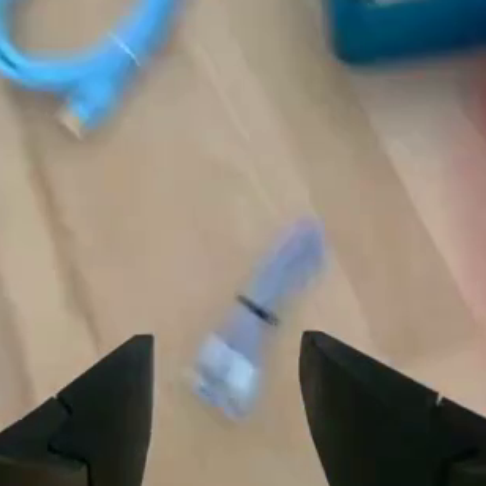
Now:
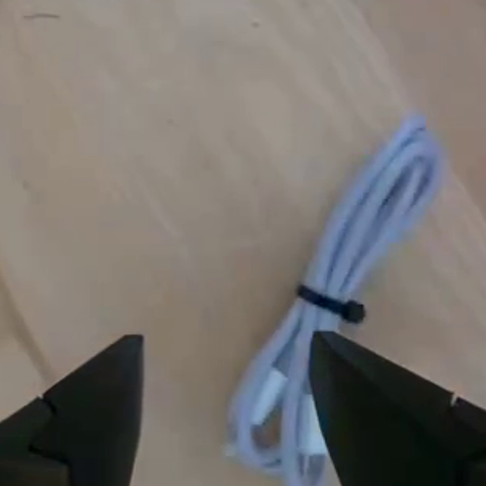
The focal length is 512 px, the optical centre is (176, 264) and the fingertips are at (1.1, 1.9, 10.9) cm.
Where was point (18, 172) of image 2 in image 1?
[103, 224]
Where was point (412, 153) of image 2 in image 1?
[309, 229]
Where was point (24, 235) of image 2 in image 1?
[99, 258]
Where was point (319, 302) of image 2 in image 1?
[249, 305]
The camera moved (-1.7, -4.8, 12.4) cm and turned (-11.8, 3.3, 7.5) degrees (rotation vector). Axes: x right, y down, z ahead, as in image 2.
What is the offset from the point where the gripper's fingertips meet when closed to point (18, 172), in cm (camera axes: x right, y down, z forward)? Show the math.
Match in image 1: (103, 224)
Lens distortion: small
With the camera's turn undone = (103, 224) rotated by (11.8, -3.3, -7.5) degrees = (57, 126)
Disparity in y = 126 - 172 = -46 px
Pixels from centre = 126 - 264 = -138 px
Depth = (focal length · move down - pixels from centre · move ahead) / disparity = (512 · (-4.8) - (-138) · 12.4) / (-46) = (-2457.6 - (-1711.2)) / (-46) = -746.4 / (-46) = 16.2 cm
Right of the camera = (x - centre x) · depth / focal length = (18 - 176) · 16.2 / 512 = -5.0 cm
Down from the camera = (y - centre y) · depth / focal length = (172 - 264) · 16.2 / 512 = -2.9 cm
From the fingertips = (right, down, depth) - fingertips = (-5.0, -2.9, 16.2) - (1.1, 1.9, 10.9) = (-6.1, -4.8, 5.3) cm
Would the fingertips close on that exact spot? no
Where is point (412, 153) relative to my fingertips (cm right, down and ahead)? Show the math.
Match in image 1: (309, 229)
Lens distortion: small
With the camera's turn undone = (309, 229) rotated by (11.8, -3.3, -7.5) degrees = (270, 106)
Disparity in x = 270 - 412 = -142 px
Pixels from centre = 270 - 176 = 94 px
Depth = (focal length · move right - pixels from centre · move ahead) / disparity = (512 · (-1.7) - 94 · 12.4) / (-142) = (-870.4 - 1165.6) / (-142) = -2036 / (-142) = 14.3 cm
Right of the camera = (x - centre x) · depth / focal length = (412 - 176) · 14.3 / 512 = 6.6 cm
Down from the camera = (y - centre y) · depth / focal length = (153 - 264) · 14.3 / 512 = -3.1 cm
From the fingertips = (right, down, depth) - fingertips = (6.6, -3.1, 14.3) - (1.1, 1.9, 10.9) = (5.5, -5.0, 3.4) cm
Would the fingertips close on that exact spot? no
